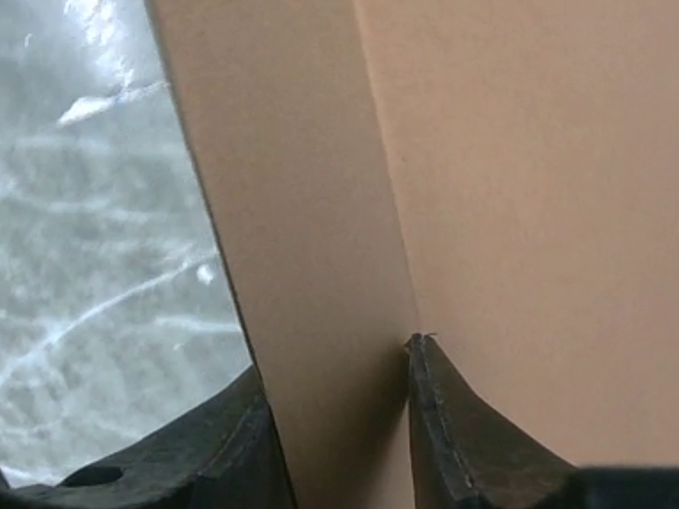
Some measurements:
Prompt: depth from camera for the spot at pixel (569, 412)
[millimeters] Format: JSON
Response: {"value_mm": 202}

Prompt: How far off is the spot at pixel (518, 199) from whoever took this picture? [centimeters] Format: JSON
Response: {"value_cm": 17.9}

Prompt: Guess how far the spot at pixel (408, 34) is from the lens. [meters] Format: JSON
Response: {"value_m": 0.150}

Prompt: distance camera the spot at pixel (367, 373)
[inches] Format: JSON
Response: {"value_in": 5.4}

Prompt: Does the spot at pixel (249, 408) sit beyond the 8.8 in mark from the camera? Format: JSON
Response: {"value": false}

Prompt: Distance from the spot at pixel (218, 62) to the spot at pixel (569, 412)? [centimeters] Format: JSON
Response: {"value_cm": 14.7}

